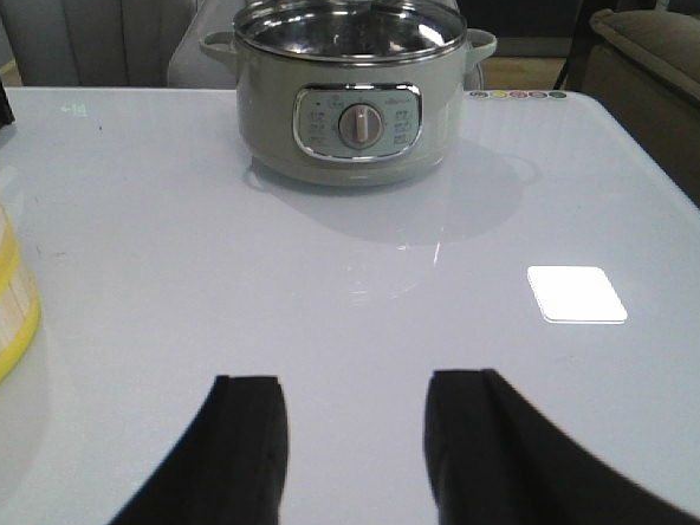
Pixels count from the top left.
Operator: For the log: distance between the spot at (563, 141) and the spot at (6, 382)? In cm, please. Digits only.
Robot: 63.1
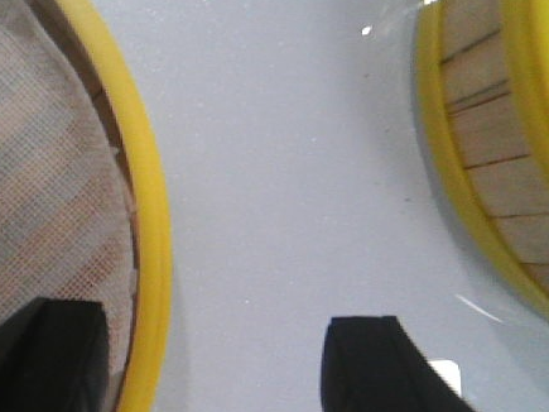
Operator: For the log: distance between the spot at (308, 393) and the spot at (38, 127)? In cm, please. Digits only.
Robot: 12.4
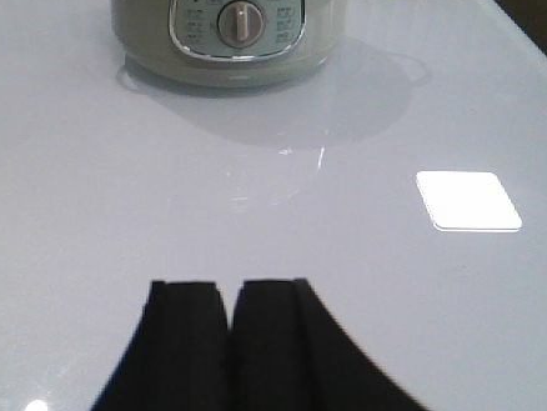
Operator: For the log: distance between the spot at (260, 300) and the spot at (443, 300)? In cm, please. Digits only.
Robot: 32.5
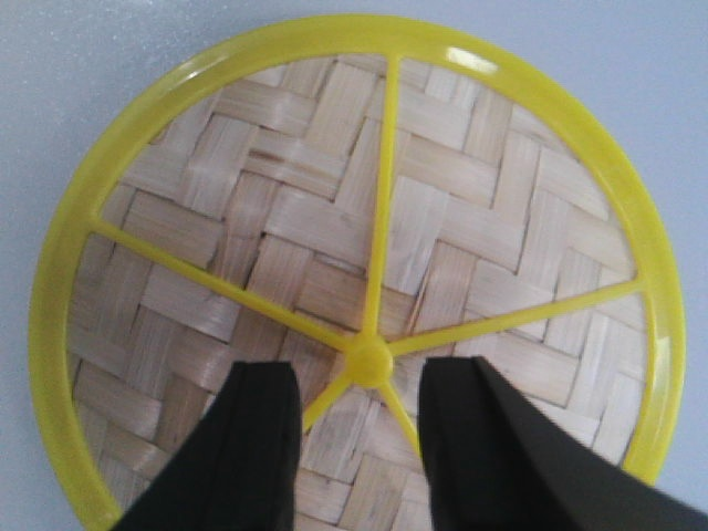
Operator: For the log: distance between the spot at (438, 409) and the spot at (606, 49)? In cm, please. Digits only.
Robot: 17.4
